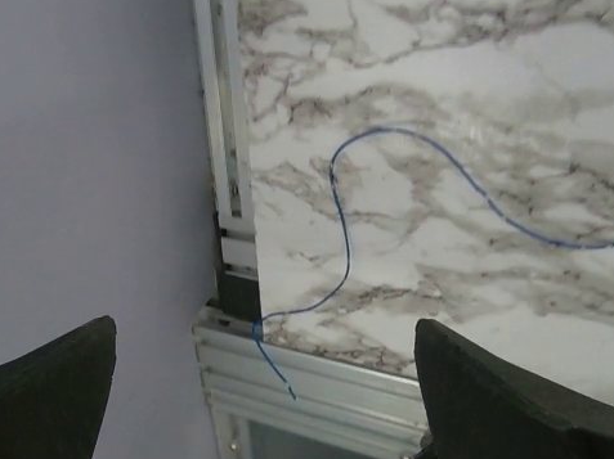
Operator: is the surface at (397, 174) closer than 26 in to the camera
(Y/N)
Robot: Y
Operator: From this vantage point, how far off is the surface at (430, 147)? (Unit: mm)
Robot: 270
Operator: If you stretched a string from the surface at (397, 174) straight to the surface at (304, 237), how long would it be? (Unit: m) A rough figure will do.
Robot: 0.07
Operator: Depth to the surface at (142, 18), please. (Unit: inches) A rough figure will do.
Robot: 11
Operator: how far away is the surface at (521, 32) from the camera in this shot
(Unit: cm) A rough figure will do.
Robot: 23
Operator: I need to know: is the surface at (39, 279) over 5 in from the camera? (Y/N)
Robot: Y
